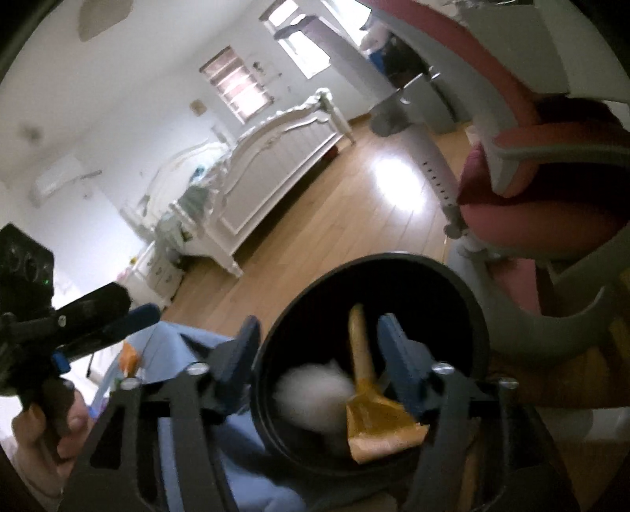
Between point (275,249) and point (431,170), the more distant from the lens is point (275,249).
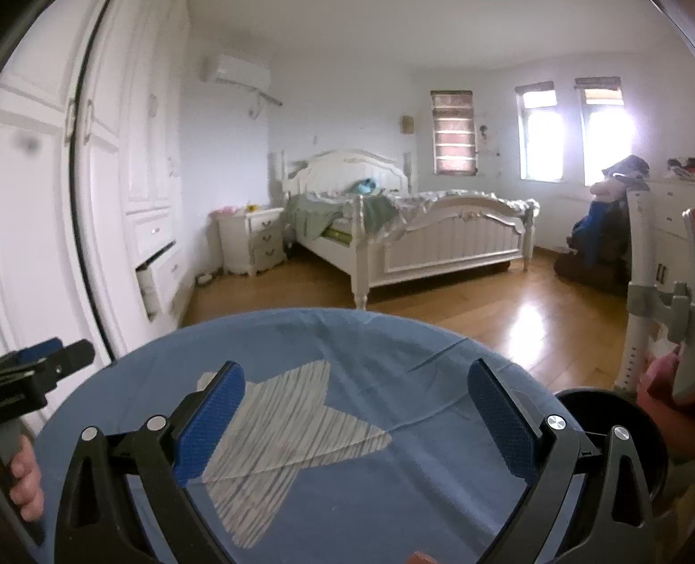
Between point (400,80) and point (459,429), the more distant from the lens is point (400,80).
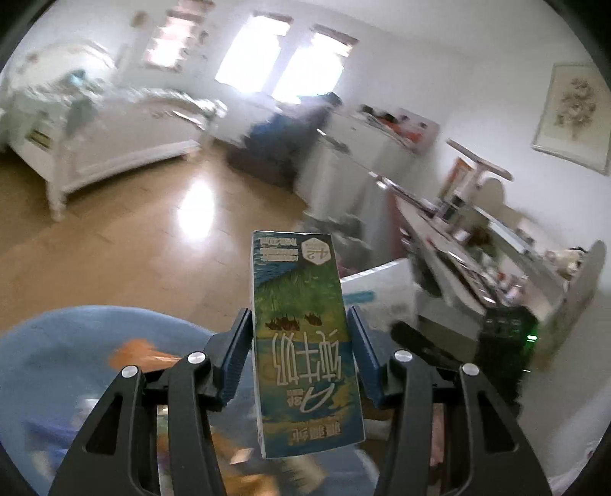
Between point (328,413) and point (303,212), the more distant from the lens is point (303,212).
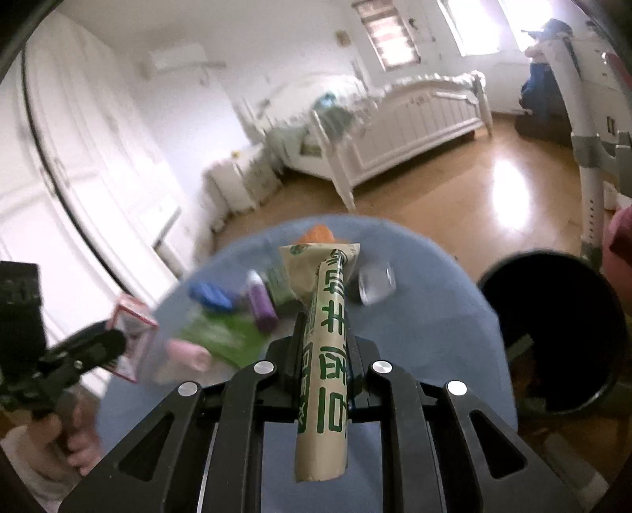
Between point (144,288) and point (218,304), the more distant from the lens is point (144,288).
